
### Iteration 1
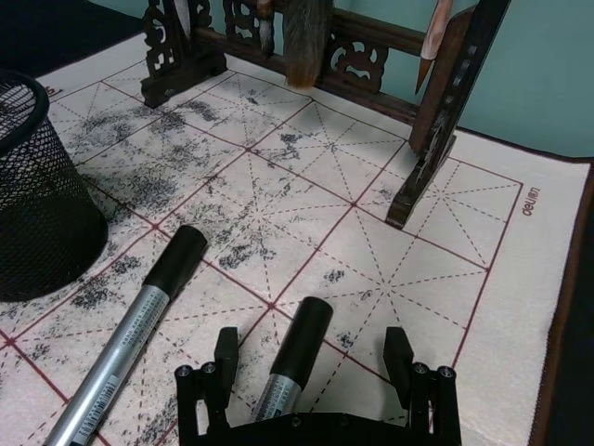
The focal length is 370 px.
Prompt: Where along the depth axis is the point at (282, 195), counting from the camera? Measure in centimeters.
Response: Approximately 26.9 cm

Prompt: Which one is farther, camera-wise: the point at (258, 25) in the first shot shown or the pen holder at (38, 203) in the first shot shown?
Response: The point at (258, 25) in the first shot shown

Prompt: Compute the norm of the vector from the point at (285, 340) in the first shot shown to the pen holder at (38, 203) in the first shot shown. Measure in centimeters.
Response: Approximately 14.1 cm


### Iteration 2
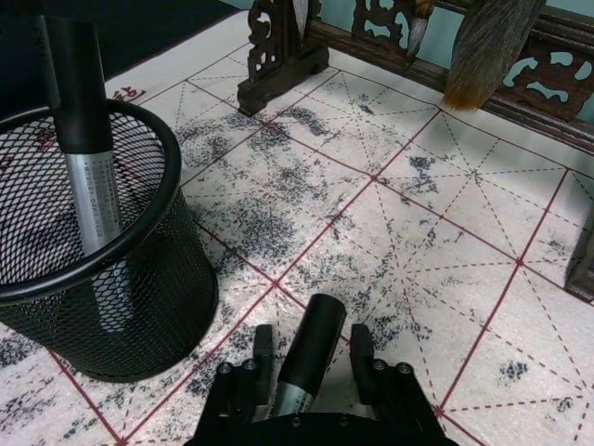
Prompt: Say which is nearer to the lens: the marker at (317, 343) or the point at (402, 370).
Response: The point at (402, 370)

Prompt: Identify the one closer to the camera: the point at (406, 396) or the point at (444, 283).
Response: The point at (406, 396)

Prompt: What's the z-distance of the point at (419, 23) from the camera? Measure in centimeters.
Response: Approximately 19.9 cm

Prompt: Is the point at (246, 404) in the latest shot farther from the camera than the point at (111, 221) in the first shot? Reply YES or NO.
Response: NO

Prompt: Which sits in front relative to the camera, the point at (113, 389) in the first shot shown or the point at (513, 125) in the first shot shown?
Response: The point at (113, 389) in the first shot shown

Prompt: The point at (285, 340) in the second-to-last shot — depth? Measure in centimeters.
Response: Approximately 18.5 cm

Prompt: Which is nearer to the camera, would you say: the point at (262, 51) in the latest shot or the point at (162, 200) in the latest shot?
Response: The point at (162, 200) in the latest shot

